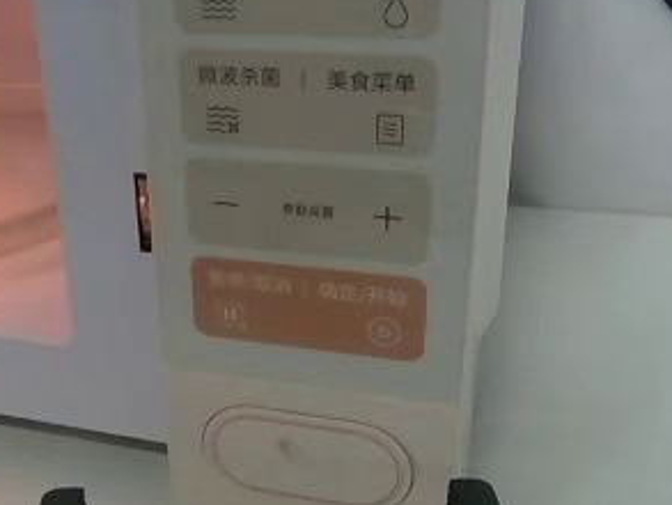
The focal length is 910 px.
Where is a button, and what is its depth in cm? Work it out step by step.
Position in the image: (329, 460)
Edges: (206, 438), (411, 475)
Size in pixels = √((411 - 206)² + (475 - 438)²) = 208 px
Actual size ≈ 5.7 cm
Distance = focal length · actual size / size in pixels = 910 · 5.7 / 208 = 24.9 cm
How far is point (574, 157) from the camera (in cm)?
50.4
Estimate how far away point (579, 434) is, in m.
0.32
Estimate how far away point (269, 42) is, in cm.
20.4
